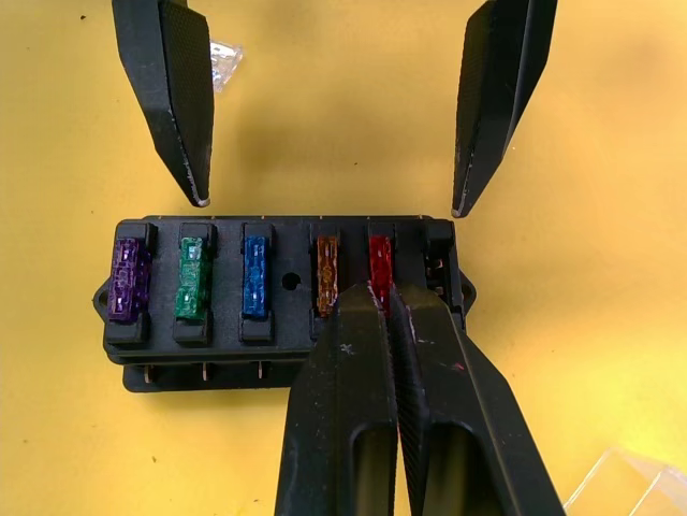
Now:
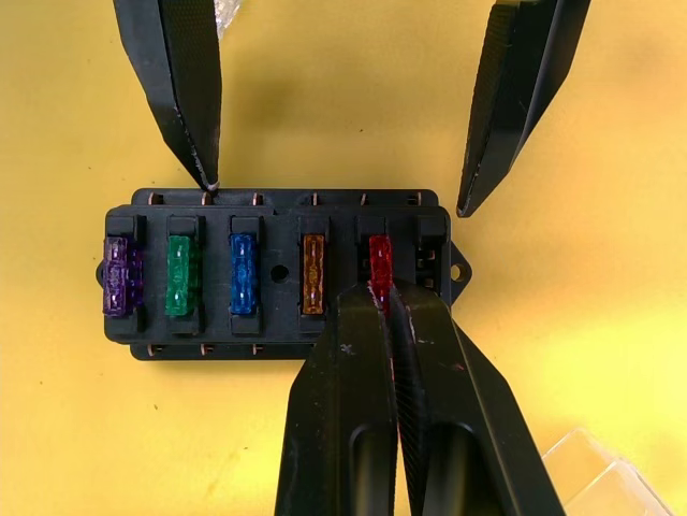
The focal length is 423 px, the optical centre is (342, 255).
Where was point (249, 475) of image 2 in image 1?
out of view
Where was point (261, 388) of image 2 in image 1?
[269, 429]
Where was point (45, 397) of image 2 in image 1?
[29, 457]
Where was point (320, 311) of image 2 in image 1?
hidden
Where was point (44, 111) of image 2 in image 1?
[49, 162]
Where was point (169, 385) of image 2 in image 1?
[168, 433]
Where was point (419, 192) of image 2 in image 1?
[418, 214]
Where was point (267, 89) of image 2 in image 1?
[264, 133]
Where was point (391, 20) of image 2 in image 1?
[375, 70]
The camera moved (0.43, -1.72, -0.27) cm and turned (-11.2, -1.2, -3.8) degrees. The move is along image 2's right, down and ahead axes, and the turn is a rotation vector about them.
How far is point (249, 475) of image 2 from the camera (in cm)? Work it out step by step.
Match in image 1: out of view, so can't triangulate
Estimated depth ≈ 13.0 cm
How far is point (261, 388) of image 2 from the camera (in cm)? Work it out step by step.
Match in image 1: (269, 429)
Lens distortion: small
Without the rotation = (269, 429) rotated by (11.2, 1.2, 3.8) degrees = (274, 334)
Disparity in y = 334 − 388 = -54 px
Pixels from centre = 334 − 255 = 79 px
Depth = (focal length × move down − pixels from centre × move ahead) / disparity = (423 × (-1.72) − 79 × (-0.27)) / (-54) = (-727.56 − (-21.33)) / (-54) = -706.23 / (-54) = 13.1 cm
